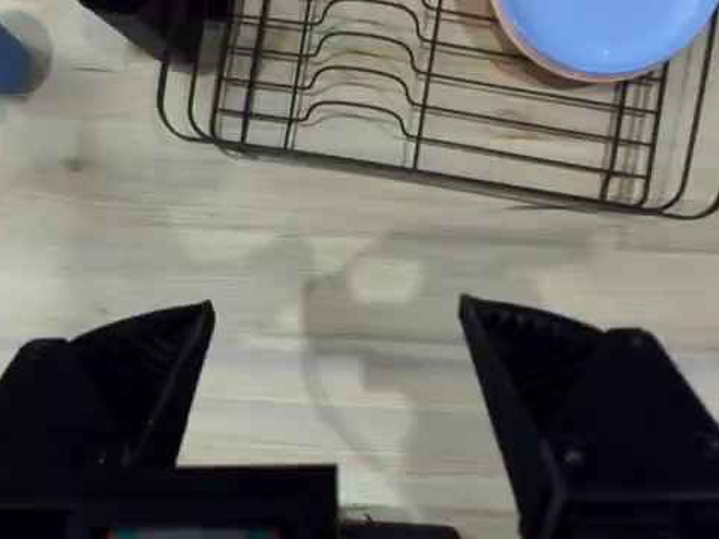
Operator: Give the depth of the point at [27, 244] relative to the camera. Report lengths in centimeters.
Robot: 46.6 cm
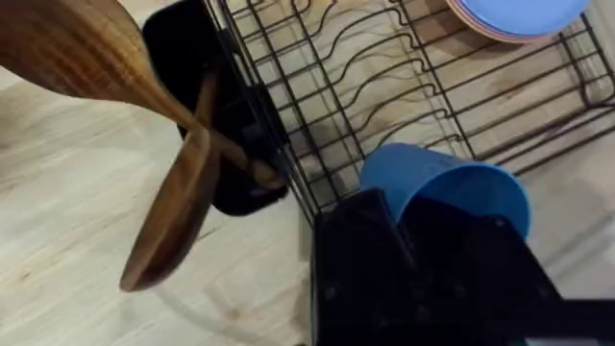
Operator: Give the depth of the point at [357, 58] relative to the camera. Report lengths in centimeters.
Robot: 38.5 cm
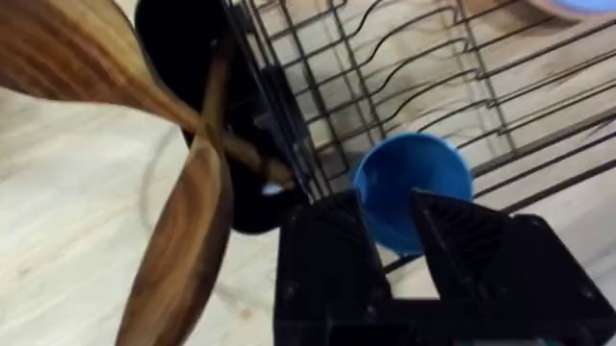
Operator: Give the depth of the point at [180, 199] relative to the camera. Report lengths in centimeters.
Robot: 16.7 cm
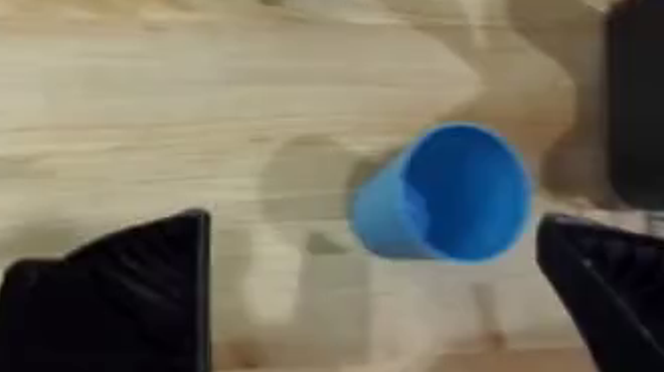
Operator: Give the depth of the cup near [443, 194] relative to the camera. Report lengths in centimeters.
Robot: 47.9 cm
